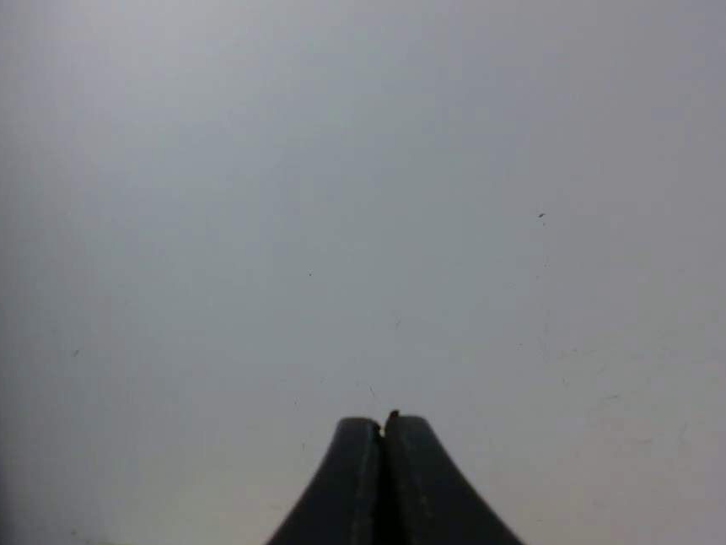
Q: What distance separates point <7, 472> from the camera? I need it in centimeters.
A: about 117 cm
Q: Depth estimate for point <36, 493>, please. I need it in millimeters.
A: about 1137 mm
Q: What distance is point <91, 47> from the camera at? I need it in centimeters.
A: about 92 cm
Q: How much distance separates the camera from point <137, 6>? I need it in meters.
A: about 0.87 m
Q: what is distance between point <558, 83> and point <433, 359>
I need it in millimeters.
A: about 282 mm
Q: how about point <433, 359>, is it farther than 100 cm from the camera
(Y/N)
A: N
